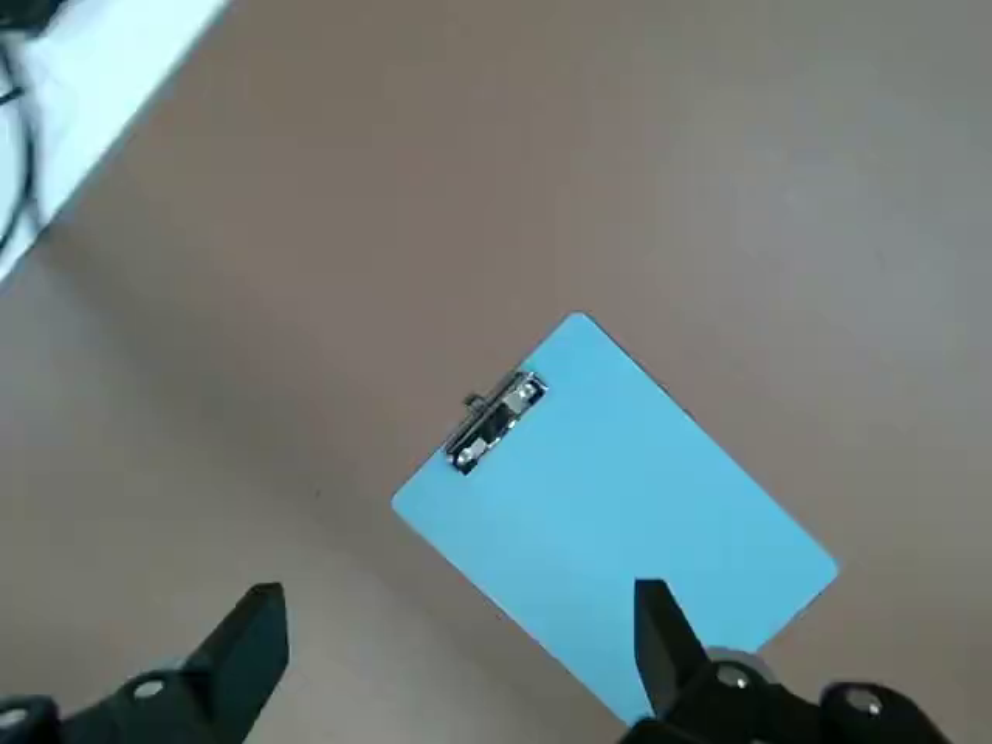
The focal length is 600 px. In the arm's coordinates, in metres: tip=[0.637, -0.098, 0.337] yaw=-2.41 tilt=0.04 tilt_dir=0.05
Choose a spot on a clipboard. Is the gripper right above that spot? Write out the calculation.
Clipboard: at (636, 496)
Where the gripper would land: (503, 406)
Error right in the image: about 0.108 m
Error up in the image: about -0.076 m
Image right, in the arm's axes = (cos(yaw), sin(yaw)) = (cos(-2.41), sin(-2.41)) = (-0.744, -0.668)
Image up, in the arm's axes = (-sin(yaw), cos(yaw)) = (0.668, -0.744)
Move = error right * image right + error up * image up = 0.108 * (-0.744, -0.668) + (-0.076) * (0.668, -0.744) = (-0.131, -0.016) m
Goal = tip + move = (0.637, -0.098) + (-0.131, -0.016) = (0.506, -0.114) m
Distance to move = sqrt((-0.131)^2 + (-0.016)^2) = 0.132 m
Lined up (within 0.02 m)? 0.132 >= 0.02, so no
